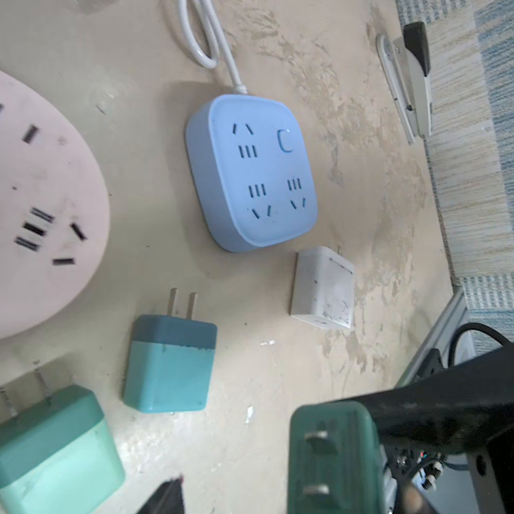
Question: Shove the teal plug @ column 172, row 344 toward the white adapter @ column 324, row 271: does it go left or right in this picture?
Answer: right

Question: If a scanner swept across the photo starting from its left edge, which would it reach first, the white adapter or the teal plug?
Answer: the teal plug

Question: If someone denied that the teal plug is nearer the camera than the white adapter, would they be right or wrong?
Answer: wrong

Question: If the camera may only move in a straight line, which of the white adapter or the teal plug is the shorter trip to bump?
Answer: the teal plug

